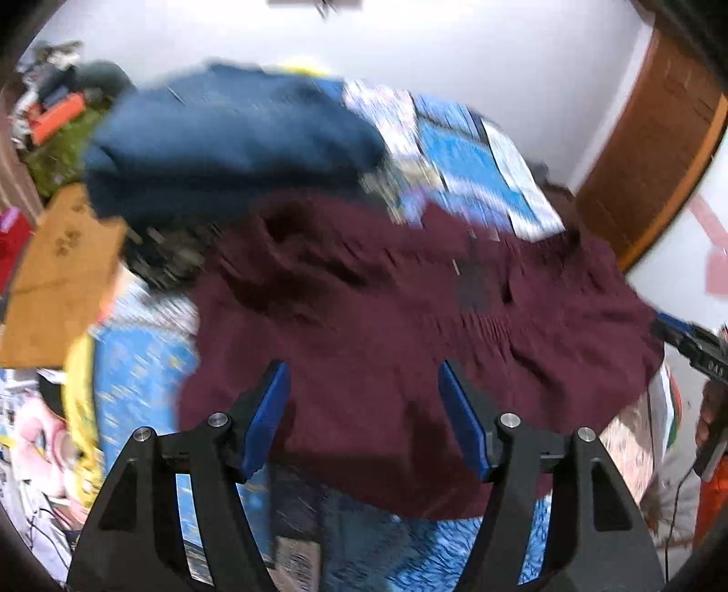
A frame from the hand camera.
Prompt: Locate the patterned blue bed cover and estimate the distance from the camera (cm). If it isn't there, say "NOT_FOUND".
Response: column 468, row 155, 54.7 centimetres

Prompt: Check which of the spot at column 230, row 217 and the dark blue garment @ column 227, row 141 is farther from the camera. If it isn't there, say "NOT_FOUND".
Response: spot at column 230, row 217

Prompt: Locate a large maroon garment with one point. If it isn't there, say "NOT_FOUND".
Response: column 386, row 318

